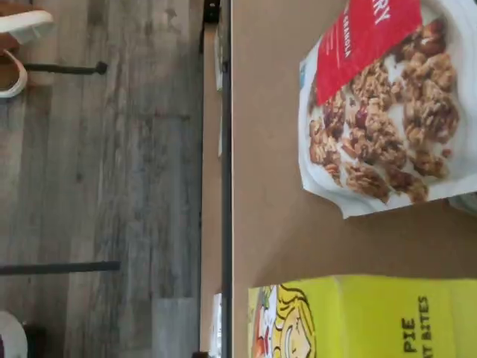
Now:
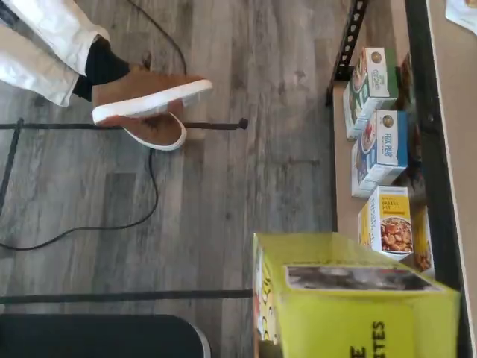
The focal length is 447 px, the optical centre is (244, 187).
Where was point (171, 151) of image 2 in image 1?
[8, 98]
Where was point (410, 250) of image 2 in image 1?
hidden
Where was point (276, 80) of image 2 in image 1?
[142, 17]
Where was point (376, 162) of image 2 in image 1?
hidden
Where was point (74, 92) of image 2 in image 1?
out of view
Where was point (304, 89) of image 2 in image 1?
[175, 31]
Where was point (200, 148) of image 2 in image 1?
[47, 95]
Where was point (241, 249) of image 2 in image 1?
[93, 216]
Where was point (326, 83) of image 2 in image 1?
[199, 26]
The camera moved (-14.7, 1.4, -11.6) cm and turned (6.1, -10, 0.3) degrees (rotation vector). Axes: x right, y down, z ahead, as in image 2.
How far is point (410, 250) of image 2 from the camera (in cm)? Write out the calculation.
Match in image 1: hidden, so can't triangulate
Estimated depth ≈ 85.4 cm
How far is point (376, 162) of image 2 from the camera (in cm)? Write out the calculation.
Match in image 1: hidden, so can't triangulate
Estimated depth ≈ 91.2 cm
